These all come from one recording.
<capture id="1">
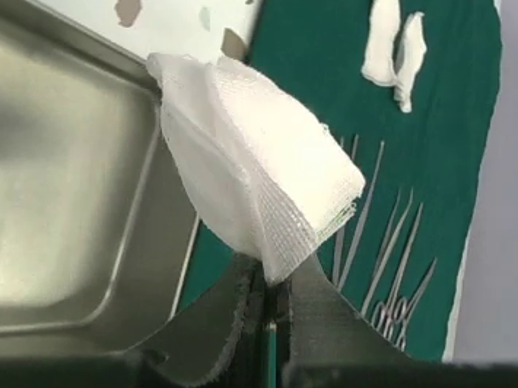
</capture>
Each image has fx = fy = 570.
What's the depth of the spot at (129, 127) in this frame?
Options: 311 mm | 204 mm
204 mm

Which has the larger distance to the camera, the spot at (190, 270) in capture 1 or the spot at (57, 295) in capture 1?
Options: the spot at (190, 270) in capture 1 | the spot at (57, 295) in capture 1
the spot at (190, 270) in capture 1

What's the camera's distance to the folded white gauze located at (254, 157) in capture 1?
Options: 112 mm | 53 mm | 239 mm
112 mm

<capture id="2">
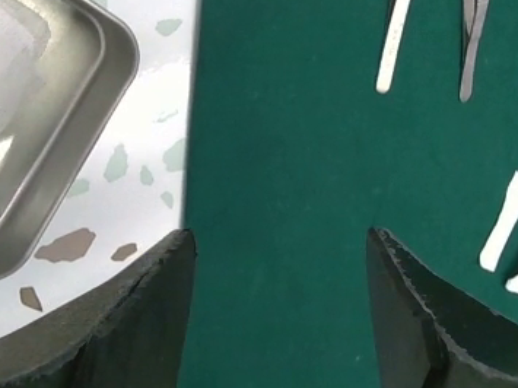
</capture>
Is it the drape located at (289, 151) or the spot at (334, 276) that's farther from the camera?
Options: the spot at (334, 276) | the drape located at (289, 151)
the spot at (334, 276)

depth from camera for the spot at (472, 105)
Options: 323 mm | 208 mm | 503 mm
323 mm

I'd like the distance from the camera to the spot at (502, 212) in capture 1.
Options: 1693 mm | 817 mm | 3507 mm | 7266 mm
817 mm

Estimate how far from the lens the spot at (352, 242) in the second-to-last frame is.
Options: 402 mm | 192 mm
402 mm

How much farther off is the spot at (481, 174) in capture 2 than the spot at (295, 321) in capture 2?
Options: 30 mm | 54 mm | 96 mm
54 mm

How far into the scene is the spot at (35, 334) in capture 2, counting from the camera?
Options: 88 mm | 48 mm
88 mm

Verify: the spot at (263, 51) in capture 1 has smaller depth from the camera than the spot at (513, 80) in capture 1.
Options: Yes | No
Yes

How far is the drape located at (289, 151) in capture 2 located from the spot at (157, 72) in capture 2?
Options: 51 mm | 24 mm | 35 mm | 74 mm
74 mm

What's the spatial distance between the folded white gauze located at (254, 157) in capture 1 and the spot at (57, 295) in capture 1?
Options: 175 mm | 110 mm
110 mm

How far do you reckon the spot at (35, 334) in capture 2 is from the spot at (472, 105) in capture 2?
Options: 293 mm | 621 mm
293 mm

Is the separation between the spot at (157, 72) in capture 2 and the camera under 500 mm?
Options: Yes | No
Yes

